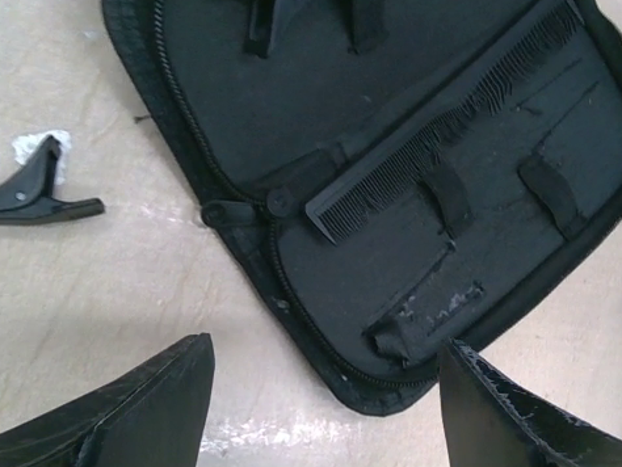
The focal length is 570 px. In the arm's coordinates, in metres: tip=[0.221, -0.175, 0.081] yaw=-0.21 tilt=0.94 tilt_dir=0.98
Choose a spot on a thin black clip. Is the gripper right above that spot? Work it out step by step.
Thin black clip: at (19, 203)
Where the gripper would land: (244, 323)
Offset right in the image ≈ -0.073 m
Offset up in the image ≈ 0.040 m
Image right, in the arm's axes = (cos(yaw), sin(yaw)) = (cos(-0.21), sin(-0.21)) = (0.978, -0.208)
Image up, in the arm's axes = (-sin(yaw), cos(yaw)) = (0.208, 0.978)
Move = offset right × image right + offset up × image up = -0.073 × (0.978, -0.208) + 0.040 × (0.208, 0.978) = (-0.063, 0.054) m
Goal = tip + move = (0.221, -0.175) + (-0.063, 0.054) = (0.158, -0.121) m
Distance to move = √((-0.063)² + 0.054²) = 0.083 m
Lined up (within 0.02 m)? 0.083 ≥ 0.02, so no
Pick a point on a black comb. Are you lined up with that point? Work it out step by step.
Black comb: at (362, 193)
Where the gripper would land: (244, 323)
Offset right in the image ≈ 0.043 m
Offset up in the image ≈ 0.050 m
Image right, in the arm's axes = (cos(yaw), sin(yaw)) = (cos(-0.21), sin(-0.21)) = (0.978, -0.208)
Image up, in the arm's axes = (-sin(yaw), cos(yaw)) = (0.208, 0.978)
Move = offset right × image right + offset up × image up = 0.043 × (0.978, -0.208) + 0.050 × (0.208, 0.978) = (0.052, 0.040) m
Goal = tip + move = (0.221, -0.175) + (0.052, 0.040) = (0.273, -0.135) m
Distance to move = √(0.052² + 0.040²) = 0.066 m
Lined up (within 0.02 m)? 0.066 ≥ 0.02, so no
